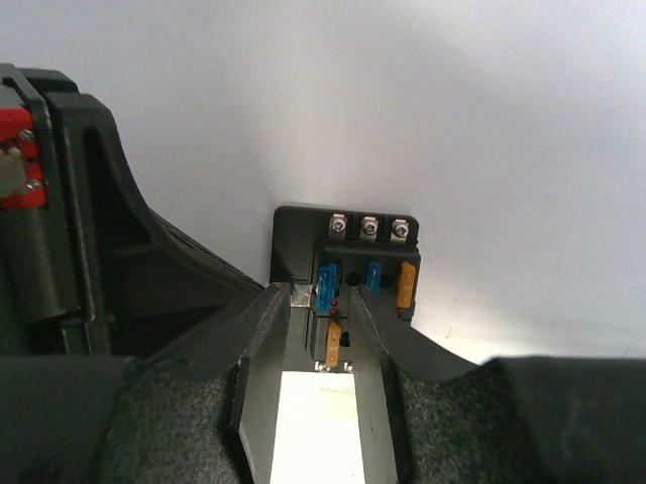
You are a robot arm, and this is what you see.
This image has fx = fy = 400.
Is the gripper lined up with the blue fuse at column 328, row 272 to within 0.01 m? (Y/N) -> N
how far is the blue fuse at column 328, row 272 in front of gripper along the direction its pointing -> Looks like 0.024 m.
